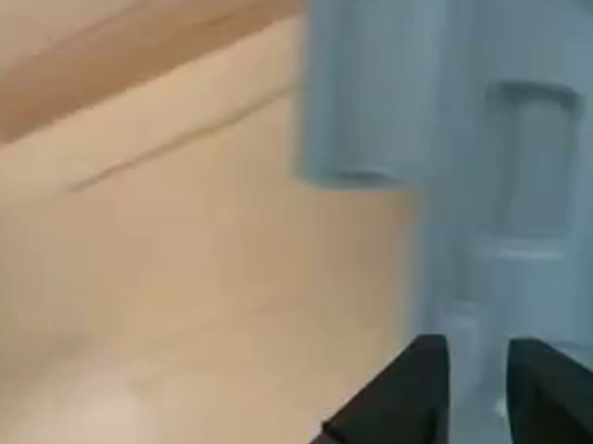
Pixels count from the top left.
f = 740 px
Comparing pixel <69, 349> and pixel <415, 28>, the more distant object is pixel <69, 349>.
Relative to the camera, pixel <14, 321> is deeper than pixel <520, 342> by 3 inches.
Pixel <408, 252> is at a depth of 6 inches.
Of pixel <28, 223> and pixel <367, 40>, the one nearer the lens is pixel <367, 40>.
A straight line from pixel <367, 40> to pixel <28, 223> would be 3 inches long.
